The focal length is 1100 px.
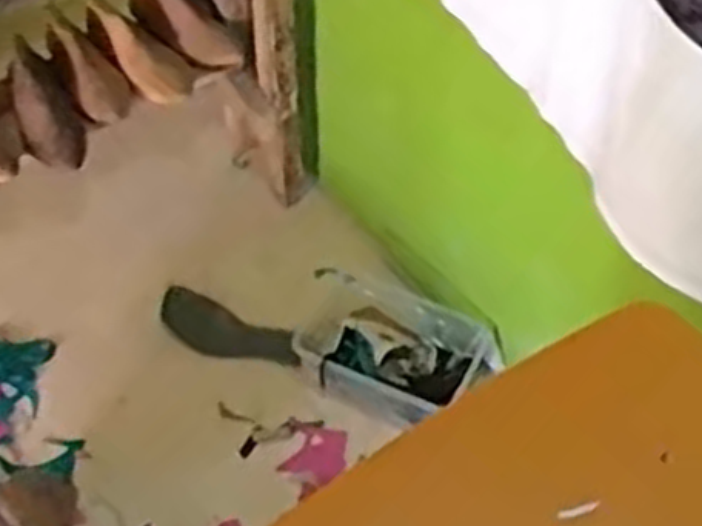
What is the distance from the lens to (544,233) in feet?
5.666

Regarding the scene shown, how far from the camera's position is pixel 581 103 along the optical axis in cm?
94.3

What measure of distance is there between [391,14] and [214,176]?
0.448m

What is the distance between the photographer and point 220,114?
166.2cm

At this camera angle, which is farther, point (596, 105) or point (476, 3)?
point (476, 3)

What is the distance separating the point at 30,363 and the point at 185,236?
29.2 cm

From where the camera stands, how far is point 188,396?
59.65 inches

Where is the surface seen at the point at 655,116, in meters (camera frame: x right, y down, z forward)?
(0.238, -0.114, 0.839)

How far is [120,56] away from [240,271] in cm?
39.6

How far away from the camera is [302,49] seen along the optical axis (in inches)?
58.37

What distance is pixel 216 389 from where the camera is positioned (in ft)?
4.982

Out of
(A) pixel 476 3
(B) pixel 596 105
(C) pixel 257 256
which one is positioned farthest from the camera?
(C) pixel 257 256

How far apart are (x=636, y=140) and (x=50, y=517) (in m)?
0.699

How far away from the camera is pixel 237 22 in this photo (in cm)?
152.0

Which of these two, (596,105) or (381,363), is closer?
(596,105)

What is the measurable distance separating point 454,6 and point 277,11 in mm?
364

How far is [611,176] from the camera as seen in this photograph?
92.7cm

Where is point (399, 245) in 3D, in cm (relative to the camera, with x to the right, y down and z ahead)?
(7.9, -3.0, 176.4)

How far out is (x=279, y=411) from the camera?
1.490m

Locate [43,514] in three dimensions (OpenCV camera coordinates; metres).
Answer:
(-0.302, 0.246, 1.166)

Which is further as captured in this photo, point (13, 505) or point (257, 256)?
point (257, 256)

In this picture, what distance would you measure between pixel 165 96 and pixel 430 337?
496 millimetres

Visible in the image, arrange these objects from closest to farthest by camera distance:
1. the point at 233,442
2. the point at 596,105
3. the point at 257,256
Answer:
1. the point at 596,105
2. the point at 233,442
3. the point at 257,256
